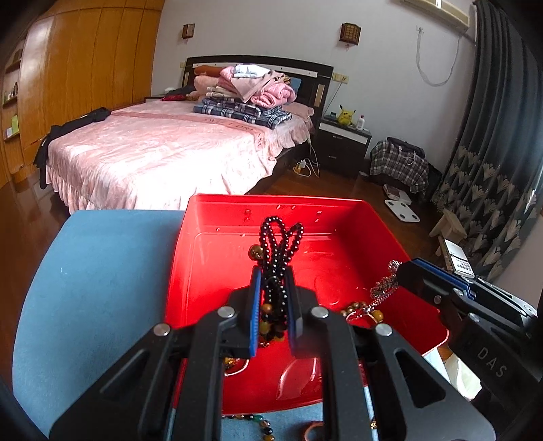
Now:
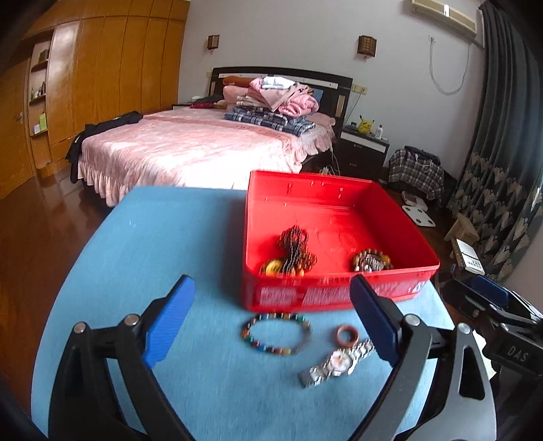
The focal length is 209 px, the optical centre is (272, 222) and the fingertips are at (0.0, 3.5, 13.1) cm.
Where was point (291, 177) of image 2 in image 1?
[250, 201]
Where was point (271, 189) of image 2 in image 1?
[223, 218]
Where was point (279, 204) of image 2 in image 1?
[235, 236]
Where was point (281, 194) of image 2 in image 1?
[237, 223]
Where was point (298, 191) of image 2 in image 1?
[260, 218]
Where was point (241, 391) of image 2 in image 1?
out of view
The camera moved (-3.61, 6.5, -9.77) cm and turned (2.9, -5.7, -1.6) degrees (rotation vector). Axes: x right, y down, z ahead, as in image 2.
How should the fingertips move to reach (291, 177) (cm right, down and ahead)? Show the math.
Same point in image 1: (250, 201)
Lens distortion: small
With the camera's turn undone = (250, 201) rotated by (-2.9, 5.7, 1.6) degrees = (271, 211)
Shift in y = 211 - 177 = 34 px
Pixels from centre = 211 - 222 = -11 px
Depth = (focal length × move down - pixels from centre × move ahead) / shift = (209 × 6.5 - (-11) × (-9.77)) / 34 = (1358.5 - 107.47) / 34 = 1251.03 / 34 = 36.8 cm
Right of the camera ≈ 3.3 cm
Down from the camera ≈ -8.1 cm
From the fingertips = (right, down, depth) - fingertips = (3.3, -8.1, 36.8) - (0.0, 3.5, 13.1) = (3.3, -11.6, 23.7) cm
Between the fingers? no
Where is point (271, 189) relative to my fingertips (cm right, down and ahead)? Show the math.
Same point in image 1: (223, 218)
Lens distortion: small
With the camera's turn undone = (223, 218) rotated by (-2.9, 5.7, 1.6) degrees = (244, 228)
Shift in y = 228 - 189 = 39 px
Pixels from centre = 228 - 222 = 6 px
Depth = (focal length × move down - pixels from centre × move ahead) / shift = (209 × 6.5 - 6 × (-9.77)) / 39 = (1358.5 - (-58.62)) / 39 = 1417.12 / 39 = 36.3 cm
Right of the camera = (x - centre x) × depth / focal length = (271 - 272) × 36.3 / 209 = -0.2 cm
Down from the camera = (y - centre y) × depth / focal length = (189 - 222) × 36.3 / 209 = -5.7 cm
From the fingertips = (right, down, depth) - fingertips = (-0.2, -5.7, 36.3) - (0.0, 3.5, 13.1) = (-0.2, -9.2, 23.2) cm
Between the fingers? no
